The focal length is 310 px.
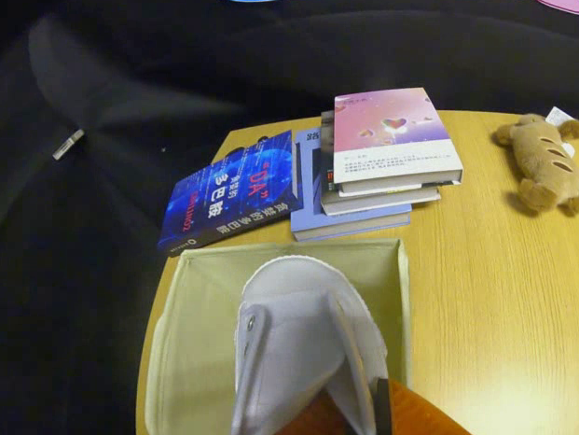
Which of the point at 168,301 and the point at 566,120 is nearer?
the point at 168,301

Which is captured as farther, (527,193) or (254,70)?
(254,70)

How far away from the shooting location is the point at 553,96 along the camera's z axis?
0.449 meters

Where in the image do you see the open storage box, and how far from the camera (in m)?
(188, 361), 0.244 m

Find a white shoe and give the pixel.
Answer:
[299,333]

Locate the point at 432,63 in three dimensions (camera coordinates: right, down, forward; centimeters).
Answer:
(25.4, -37.6, 50.2)

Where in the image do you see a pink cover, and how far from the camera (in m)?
[389,126], 0.409 m

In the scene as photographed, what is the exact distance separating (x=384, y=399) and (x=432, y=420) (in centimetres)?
2.5

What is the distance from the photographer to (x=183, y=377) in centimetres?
23.0

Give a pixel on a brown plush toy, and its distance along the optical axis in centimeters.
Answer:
(544, 161), 32.2 centimeters

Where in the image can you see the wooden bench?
[572, 323]

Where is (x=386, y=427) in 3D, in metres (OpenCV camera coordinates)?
(0.028, 0.082, 0.077)

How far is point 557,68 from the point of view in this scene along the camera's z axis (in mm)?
391

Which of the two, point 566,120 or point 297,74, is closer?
point 566,120

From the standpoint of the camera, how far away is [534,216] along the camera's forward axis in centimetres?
33.8

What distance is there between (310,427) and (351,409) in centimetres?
1.9

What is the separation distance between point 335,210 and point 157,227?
0.657 m

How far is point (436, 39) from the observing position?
45.3cm

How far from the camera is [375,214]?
15.18 inches

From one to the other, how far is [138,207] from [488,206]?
2.821ft

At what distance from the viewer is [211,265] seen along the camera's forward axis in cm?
28.1

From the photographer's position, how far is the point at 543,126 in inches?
14.47

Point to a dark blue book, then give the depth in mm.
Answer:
[230, 190], 477 mm
